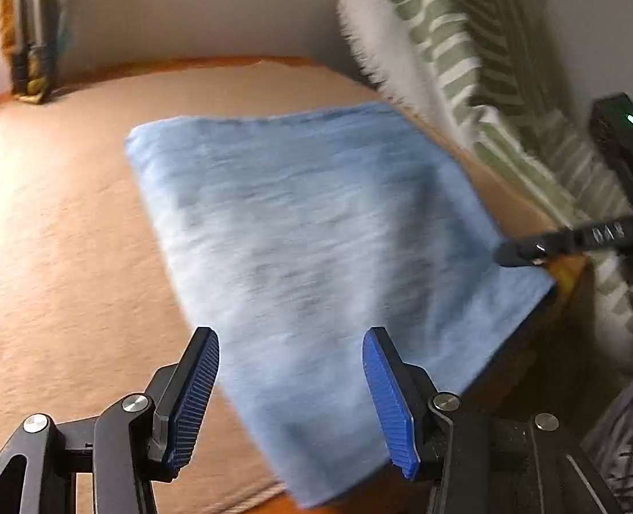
Tell me the distance from the viewpoint to the surface at (61, 324). Round it. Reply in plain English.
Answer: Around 15 cm.
Say how far the surface at (495, 466) is from the surface at (61, 324). Round it. Reply in plain English.
Answer: They're about 19 cm apart.
The surface at (284, 396) from the surface at (466, 238), distance? Round it. Reply in plain English.
Answer: 16 cm or so.
Under 27 cm from the camera, the surface at (208, 149)? True or false?
Answer: true
So how far is the surface at (208, 149) from the surface at (209, 307)? Round it. Reply in plain English.
Answer: They're about 11 cm apart.
The surface at (466, 238) is how far from the camera? Round it. Reply in plain English.
Answer: Its depth is about 22 cm.
What's the camera depth reading for the surface at (495, 466)? Round it. Reply in plain English.
Answer: Depth: 6 cm.
